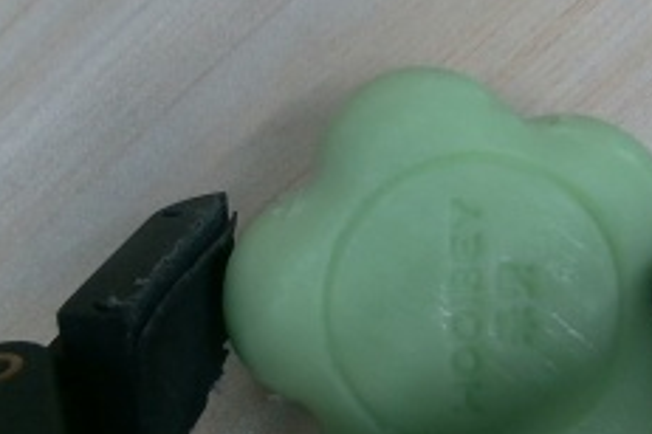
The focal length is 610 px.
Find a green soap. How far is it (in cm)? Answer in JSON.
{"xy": [441, 280], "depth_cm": 7.1}
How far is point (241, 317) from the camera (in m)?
0.074
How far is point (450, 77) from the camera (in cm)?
7.5
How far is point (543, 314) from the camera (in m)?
0.072
